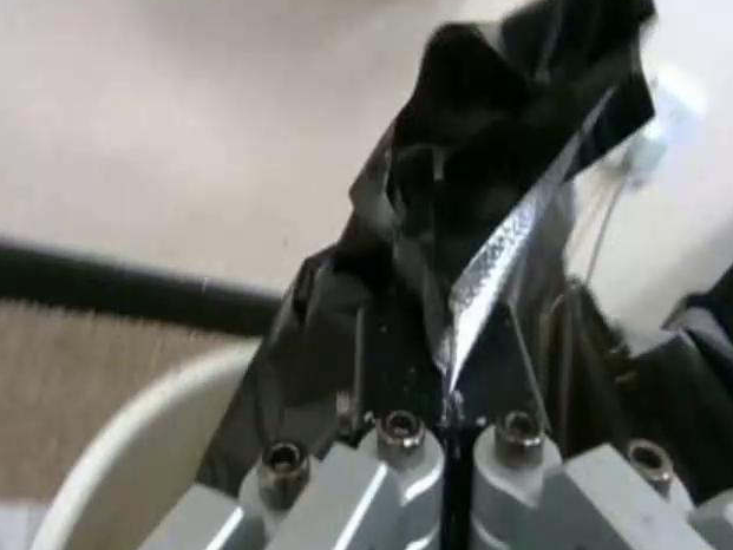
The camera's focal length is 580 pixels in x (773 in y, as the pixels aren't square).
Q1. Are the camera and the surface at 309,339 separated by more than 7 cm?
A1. Yes

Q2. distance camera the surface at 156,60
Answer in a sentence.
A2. Relative to the camera, the surface at 156,60 sits at a depth of 45.4 cm.

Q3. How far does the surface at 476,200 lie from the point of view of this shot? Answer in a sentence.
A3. The range from the camera to the surface at 476,200 is 13.5 cm.

